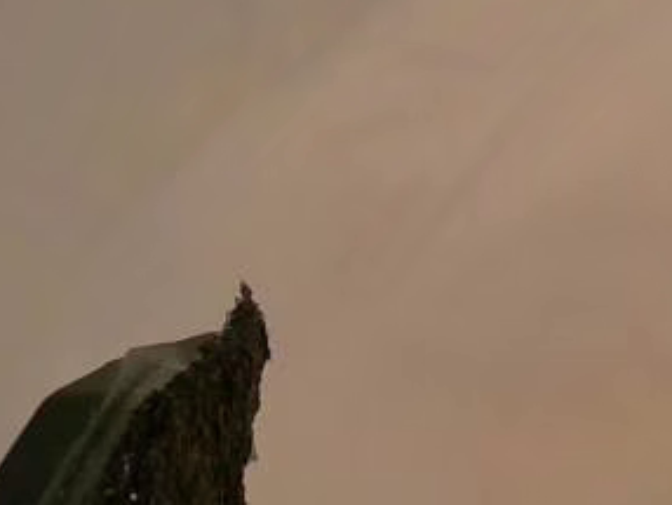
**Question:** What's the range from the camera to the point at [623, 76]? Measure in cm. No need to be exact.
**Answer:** Depth: 26 centimetres.

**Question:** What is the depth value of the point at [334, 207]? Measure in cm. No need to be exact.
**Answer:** The depth is 27 centimetres.

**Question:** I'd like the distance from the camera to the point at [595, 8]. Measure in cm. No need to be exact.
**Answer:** 29 centimetres from the camera.

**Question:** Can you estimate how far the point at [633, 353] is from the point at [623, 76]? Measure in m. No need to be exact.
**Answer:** My estimate is 0.09 metres.

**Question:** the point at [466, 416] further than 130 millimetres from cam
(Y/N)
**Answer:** Y

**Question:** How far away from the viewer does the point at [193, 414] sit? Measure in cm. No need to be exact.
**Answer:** Roughly 9 centimetres from the viewpoint.

